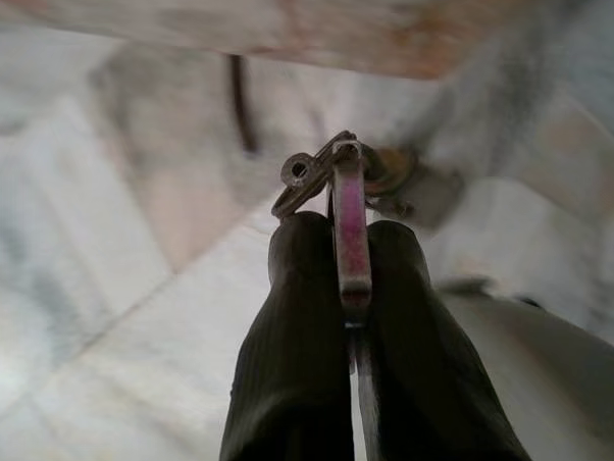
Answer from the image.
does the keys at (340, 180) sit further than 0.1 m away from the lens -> No.
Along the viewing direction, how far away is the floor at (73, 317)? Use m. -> The distance between the camera and the floor at (73, 317) comes out to 0.649 m.
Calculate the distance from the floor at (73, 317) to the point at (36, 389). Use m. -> The distance separating the floor at (73, 317) and the point at (36, 389) is roughly 0.133 m.
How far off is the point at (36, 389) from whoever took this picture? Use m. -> From the lens, the point at (36, 389) is about 0.660 m away.
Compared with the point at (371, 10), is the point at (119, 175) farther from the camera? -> Yes.
